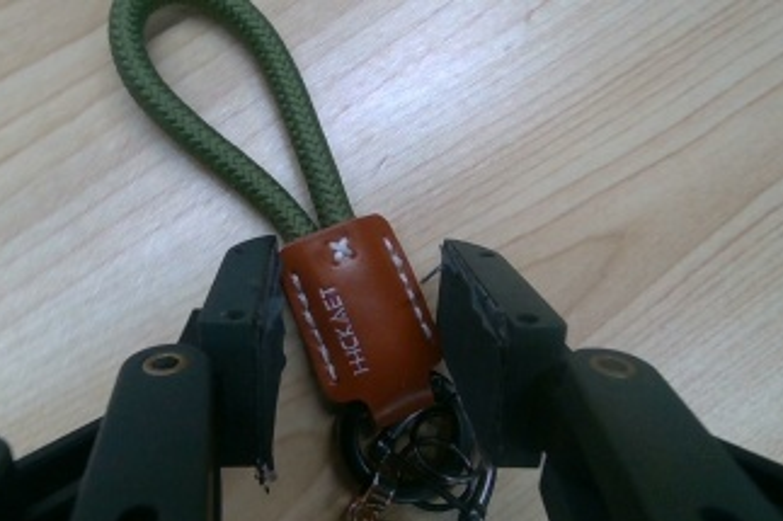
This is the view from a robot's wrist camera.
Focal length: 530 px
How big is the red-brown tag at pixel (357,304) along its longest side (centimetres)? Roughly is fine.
4

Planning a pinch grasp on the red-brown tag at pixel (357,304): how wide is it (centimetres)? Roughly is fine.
2

